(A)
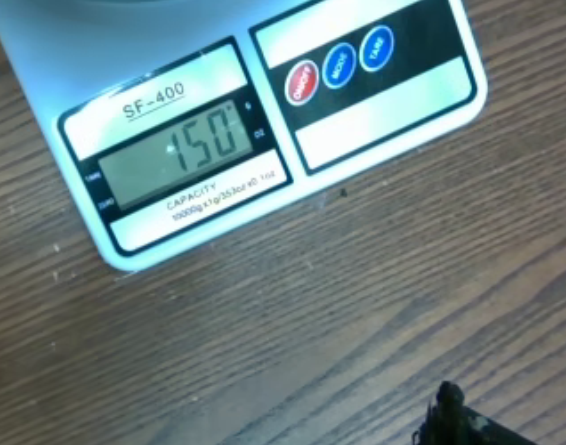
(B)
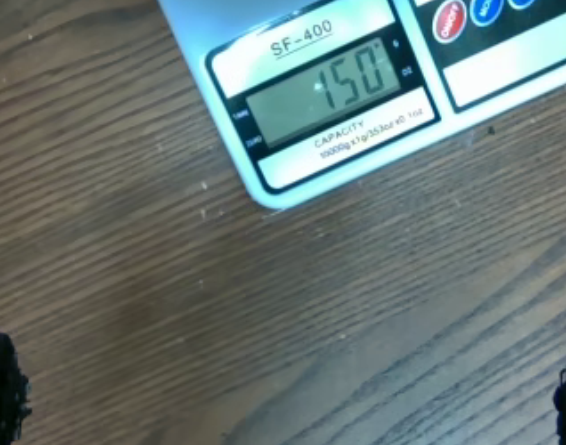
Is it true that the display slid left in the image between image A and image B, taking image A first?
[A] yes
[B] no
B

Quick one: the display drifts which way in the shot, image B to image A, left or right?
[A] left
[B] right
A

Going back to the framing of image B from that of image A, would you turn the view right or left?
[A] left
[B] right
A

